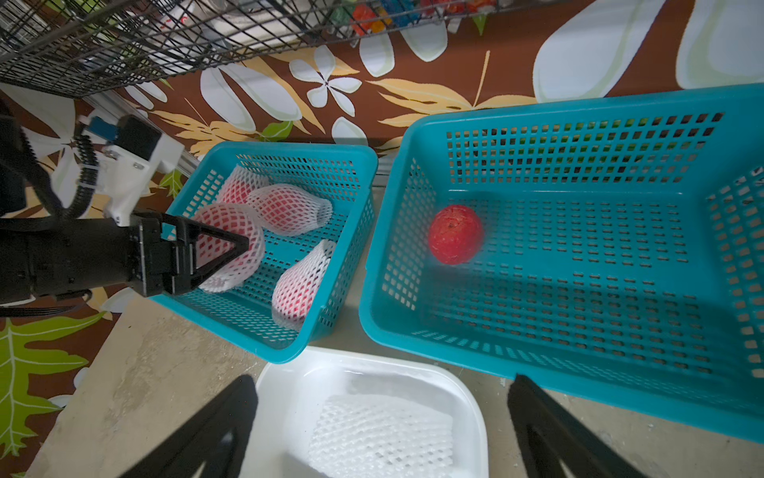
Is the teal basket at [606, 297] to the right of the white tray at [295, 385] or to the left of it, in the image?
Right

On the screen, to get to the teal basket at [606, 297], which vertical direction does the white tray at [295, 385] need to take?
Up

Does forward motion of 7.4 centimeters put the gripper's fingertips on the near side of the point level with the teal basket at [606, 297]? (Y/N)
Y

